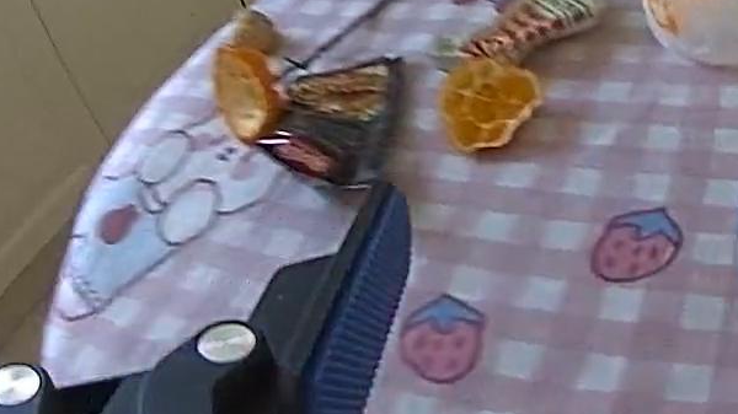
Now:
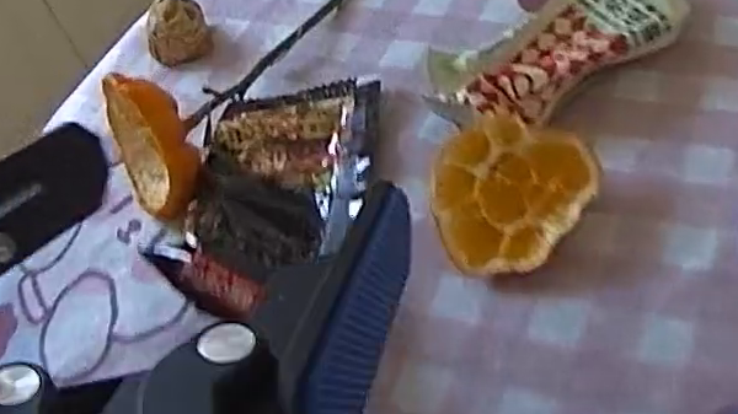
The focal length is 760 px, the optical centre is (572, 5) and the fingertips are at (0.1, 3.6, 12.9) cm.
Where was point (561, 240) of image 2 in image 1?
[517, 128]
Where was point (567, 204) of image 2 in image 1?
[521, 109]
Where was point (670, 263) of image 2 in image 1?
[586, 143]
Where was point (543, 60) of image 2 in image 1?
[508, 32]
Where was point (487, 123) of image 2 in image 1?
[473, 65]
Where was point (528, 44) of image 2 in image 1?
[499, 26]
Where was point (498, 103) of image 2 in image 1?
[480, 57]
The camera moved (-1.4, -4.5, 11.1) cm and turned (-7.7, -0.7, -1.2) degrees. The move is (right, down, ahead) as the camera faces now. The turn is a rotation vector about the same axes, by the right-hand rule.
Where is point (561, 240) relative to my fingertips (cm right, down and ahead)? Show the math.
Same point in image 1: (517, 128)
Lens distortion: small
With the camera's turn undone = (517, 128) rotated by (7.7, 0.7, 1.2) degrees = (525, 24)
Disparity in y = 24 - 240 = -216 px
Pixels from centre = 24 - 5 = 19 px
Depth = (focal length * move down - pixels from centre * move ahead) / disparity = (760 * (-4.5) - 19 * 11.1) / (-216) = (-3420 - 210.9) / (-216) = -3630.9 / (-216) = 16.8 cm
Right of the camera ≈ -0.2 cm
Down from the camera ≈ 5.4 cm
Offset = (right, down, depth) - fingertips = (-0.2, 5.4, 16.8) - (0.1, 3.6, 12.9) = (-0.3, 1.8, 3.9) cm
Between the fingers? no
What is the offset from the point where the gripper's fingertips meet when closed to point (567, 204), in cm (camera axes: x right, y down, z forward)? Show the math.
Same point in image 1: (521, 109)
Lens distortion: small
With the camera's turn undone = (521, 109) rotated by (7.7, 0.7, 1.2) degrees = (530, 5)
Disparity in y = 5 - 204 = -199 px
Pixels from centre = 5 - 5 = 0 px
Depth = (focal length * move down - pixels from centre * move ahead) / disparity = (760 * (-4.5) - 0 * 11.1) / (-199) = (-3420 - 0) / (-199) = -3420 / (-199) = 17.2 cm
Right of the camera = (x - centre x) * depth / focal length = (567 - 572) * 17.2 / 760 = -0.1 cm
Down from the camera = (y - centre y) * depth / focal length = (204 - 5) * 17.2 / 760 = 4.5 cm
Offset = (right, down, depth) - fingertips = (-0.1, 4.5, 17.2) - (0.1, 3.6, 12.9) = (-0.2, 0.9, 4.3) cm
Between the fingers? no
